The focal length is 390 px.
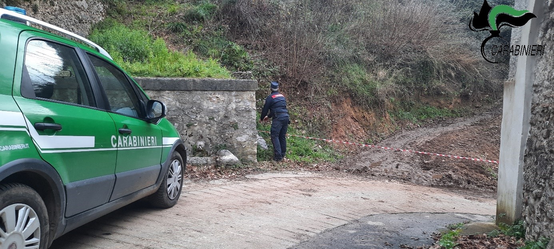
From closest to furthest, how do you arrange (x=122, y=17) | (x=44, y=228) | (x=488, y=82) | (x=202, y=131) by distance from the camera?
(x=44, y=228) < (x=202, y=131) < (x=122, y=17) < (x=488, y=82)

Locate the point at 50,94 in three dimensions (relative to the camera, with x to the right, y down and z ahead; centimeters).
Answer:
(-168, -22, 292)

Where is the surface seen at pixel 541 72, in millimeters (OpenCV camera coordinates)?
(2698, -528, 4023)

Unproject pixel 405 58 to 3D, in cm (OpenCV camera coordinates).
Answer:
(546, -280, 1681)

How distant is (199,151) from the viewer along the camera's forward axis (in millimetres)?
8336

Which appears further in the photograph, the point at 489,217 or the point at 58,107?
the point at 489,217

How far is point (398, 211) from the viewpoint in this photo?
5809mm

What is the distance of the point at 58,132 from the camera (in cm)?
282

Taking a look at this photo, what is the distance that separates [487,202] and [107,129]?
22.1ft

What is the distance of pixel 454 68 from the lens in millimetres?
17828

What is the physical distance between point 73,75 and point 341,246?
2.96m

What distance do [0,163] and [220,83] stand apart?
19.8ft

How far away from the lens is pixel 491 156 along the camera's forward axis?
38.4 ft

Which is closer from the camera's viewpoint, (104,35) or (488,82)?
(104,35)

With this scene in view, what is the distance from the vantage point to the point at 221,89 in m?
8.29

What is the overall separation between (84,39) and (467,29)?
19125mm

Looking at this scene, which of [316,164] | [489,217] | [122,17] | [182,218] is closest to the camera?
[182,218]

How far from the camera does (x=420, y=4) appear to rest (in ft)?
56.8

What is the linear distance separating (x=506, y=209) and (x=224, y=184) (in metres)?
4.23

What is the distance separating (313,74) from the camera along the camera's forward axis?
1342cm

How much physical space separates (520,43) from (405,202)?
3.05 metres

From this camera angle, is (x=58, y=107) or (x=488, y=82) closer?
(x=58, y=107)

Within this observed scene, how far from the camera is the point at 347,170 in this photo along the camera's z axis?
957 centimetres
